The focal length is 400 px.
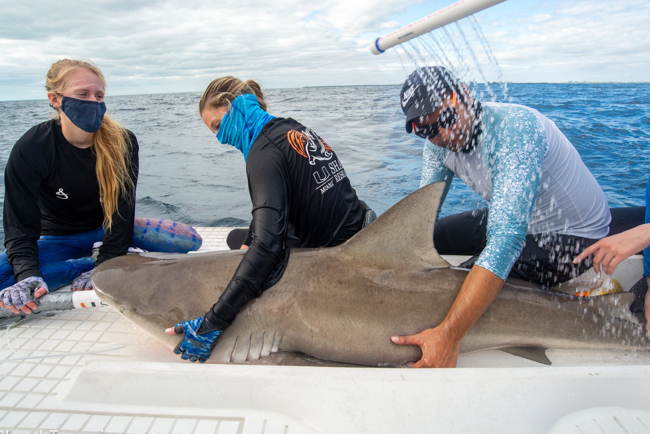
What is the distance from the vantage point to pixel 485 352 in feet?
7.41

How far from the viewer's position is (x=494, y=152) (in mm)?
2293

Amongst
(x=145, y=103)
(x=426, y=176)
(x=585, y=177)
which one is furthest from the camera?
(x=145, y=103)

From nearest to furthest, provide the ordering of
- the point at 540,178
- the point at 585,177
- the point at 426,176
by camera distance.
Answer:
the point at 540,178, the point at 585,177, the point at 426,176

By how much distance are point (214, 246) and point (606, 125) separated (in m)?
13.7

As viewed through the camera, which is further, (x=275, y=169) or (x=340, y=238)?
(x=340, y=238)

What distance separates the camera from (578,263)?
2.48 m

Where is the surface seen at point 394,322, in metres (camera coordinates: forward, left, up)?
(2.25, -0.39, -0.59)

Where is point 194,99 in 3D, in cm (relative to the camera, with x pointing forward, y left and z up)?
(5413, 1742, 1572)

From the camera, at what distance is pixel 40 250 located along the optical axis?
3.23m

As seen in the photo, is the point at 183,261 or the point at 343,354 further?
the point at 183,261

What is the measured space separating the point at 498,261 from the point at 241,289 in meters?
1.33

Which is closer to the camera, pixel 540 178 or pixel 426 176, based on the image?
pixel 540 178

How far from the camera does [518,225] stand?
206 centimetres

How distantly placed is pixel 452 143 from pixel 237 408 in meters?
1.88

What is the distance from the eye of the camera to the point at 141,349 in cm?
246

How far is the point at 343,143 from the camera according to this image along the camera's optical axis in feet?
40.9

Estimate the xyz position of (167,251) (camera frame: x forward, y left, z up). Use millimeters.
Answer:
(3792, 1469, -322)

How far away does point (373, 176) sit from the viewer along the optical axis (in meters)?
8.78

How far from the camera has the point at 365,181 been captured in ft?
27.6

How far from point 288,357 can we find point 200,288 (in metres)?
0.71

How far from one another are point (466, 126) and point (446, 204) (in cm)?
503

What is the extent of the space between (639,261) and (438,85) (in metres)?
2.12
